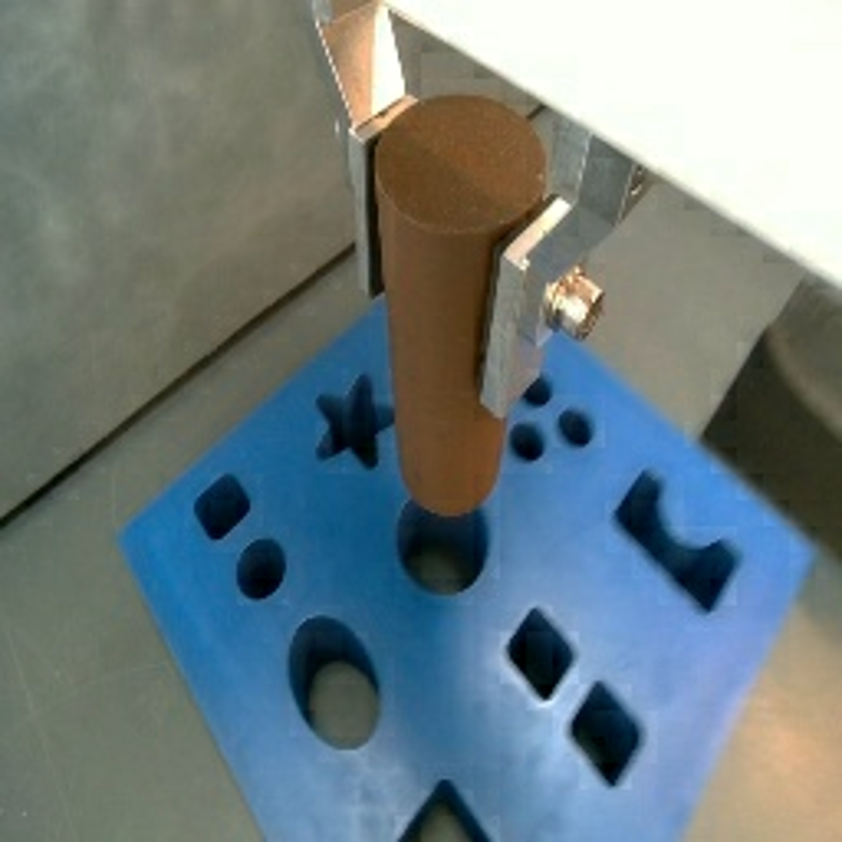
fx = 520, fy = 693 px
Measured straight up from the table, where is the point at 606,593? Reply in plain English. Relative to the table, the height of the point at 606,593 is 51 millimeters.
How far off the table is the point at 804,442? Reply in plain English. Measured up from the table, the point at 804,442 is at 41 millimeters.
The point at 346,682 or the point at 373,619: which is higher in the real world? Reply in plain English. The one that's higher is the point at 373,619.
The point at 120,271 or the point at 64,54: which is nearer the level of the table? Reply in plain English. The one that's lower is the point at 120,271.
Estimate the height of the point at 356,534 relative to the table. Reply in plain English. Measured up from the table, the point at 356,534 is at 50 millimeters.
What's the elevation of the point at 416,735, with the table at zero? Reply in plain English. Relative to the table, the height of the point at 416,735 is 50 millimeters.
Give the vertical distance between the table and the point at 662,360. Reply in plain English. Measured up from the table, the point at 662,360 is at 0 millimeters.
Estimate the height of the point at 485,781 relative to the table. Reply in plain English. Relative to the table, the height of the point at 485,781 is 50 millimeters.
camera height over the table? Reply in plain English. The lens's height over the table is 267 millimeters.
